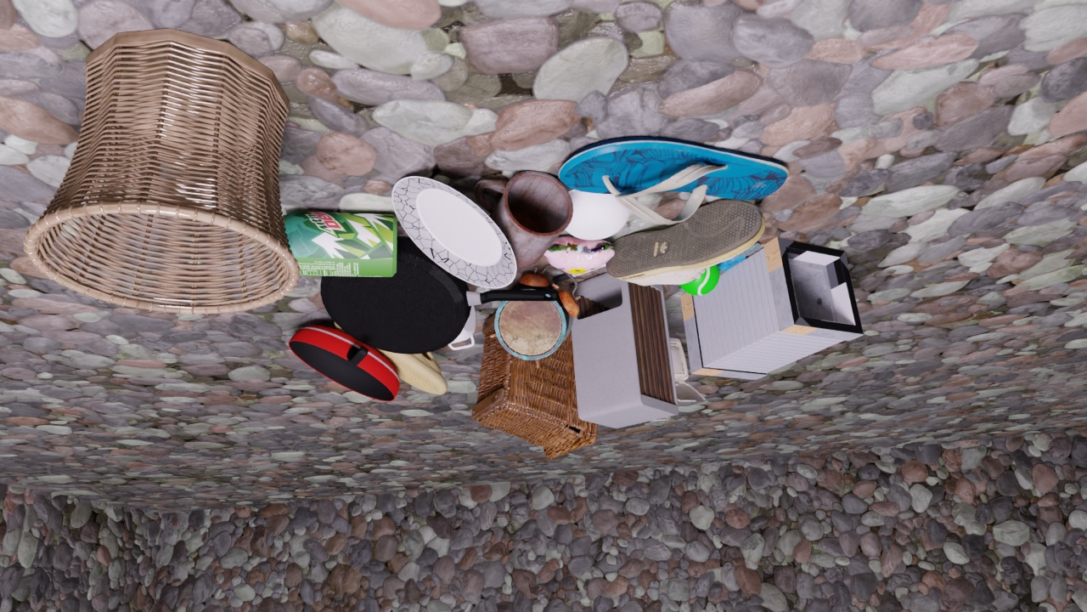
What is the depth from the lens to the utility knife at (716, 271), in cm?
126.0
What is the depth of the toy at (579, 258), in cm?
113.9
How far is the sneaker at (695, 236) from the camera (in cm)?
110.5
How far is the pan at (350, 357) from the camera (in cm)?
132.2
